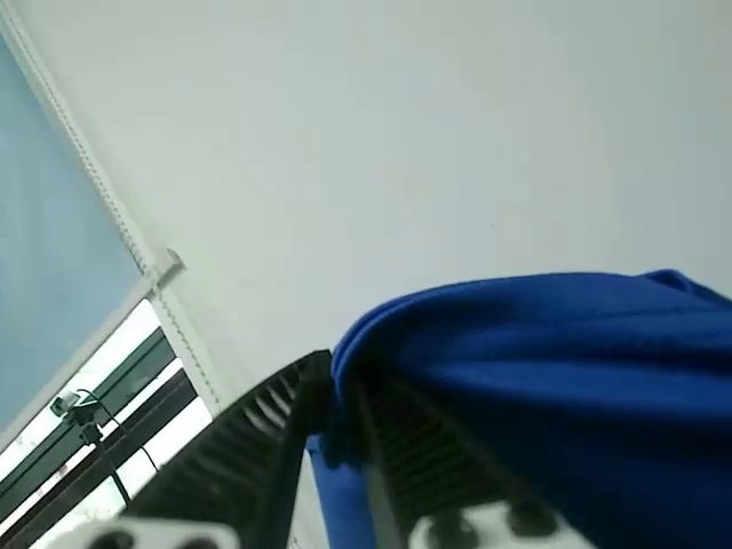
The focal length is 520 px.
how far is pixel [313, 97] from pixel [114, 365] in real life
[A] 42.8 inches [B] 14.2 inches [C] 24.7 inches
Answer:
C
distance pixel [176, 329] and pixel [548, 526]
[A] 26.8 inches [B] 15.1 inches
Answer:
A
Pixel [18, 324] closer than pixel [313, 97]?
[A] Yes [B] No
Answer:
B
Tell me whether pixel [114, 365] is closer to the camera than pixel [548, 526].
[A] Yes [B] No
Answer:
B
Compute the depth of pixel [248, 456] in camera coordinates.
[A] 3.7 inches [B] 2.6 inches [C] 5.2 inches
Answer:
A
